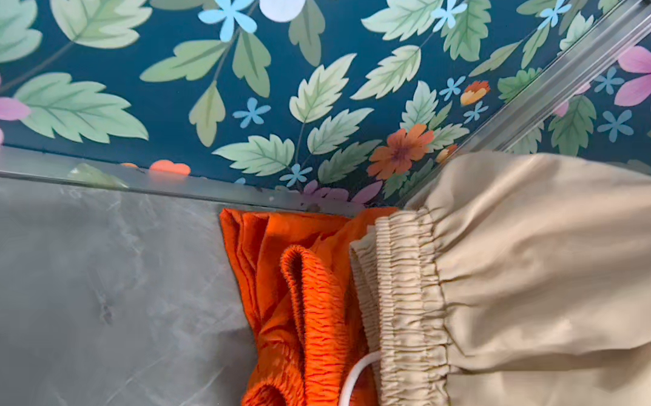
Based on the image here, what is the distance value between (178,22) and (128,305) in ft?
0.529

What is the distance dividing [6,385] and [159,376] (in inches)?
2.57

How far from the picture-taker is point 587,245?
8.23 inches

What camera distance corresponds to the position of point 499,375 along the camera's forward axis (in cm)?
20.0

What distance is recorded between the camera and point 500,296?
0.214 meters

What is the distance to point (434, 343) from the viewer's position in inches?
8.32

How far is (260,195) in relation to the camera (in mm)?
409

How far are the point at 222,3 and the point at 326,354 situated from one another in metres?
0.213

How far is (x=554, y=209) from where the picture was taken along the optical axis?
21.8 cm

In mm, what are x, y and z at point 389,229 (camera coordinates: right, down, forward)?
(37, 15, 235)

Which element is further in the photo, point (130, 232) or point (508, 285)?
point (130, 232)

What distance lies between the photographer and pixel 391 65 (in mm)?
362

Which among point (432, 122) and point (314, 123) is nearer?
point (314, 123)

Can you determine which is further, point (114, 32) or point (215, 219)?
point (215, 219)

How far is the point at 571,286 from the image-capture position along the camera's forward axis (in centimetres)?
20.3

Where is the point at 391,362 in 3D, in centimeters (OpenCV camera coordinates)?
(3.5, 7.9, 21.0)

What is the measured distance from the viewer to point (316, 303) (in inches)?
10.17

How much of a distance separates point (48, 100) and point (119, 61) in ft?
0.156

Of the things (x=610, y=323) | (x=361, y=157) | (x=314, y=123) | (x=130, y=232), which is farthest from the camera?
(x=361, y=157)

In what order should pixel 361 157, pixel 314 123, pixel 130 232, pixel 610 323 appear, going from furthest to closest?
pixel 361 157
pixel 314 123
pixel 130 232
pixel 610 323

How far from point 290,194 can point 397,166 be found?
0.141 m

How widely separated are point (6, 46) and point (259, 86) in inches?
5.85

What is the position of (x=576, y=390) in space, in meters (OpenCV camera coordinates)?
(0.123, 0.086, 0.189)
